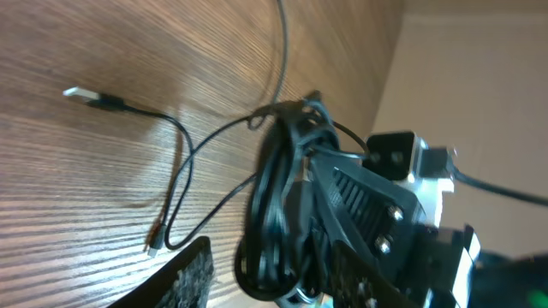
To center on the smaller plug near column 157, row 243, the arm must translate left.
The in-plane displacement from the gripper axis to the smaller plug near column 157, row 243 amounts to 10.2cm to the left and 10.3cm down.
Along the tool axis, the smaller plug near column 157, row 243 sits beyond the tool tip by 11.1cm.
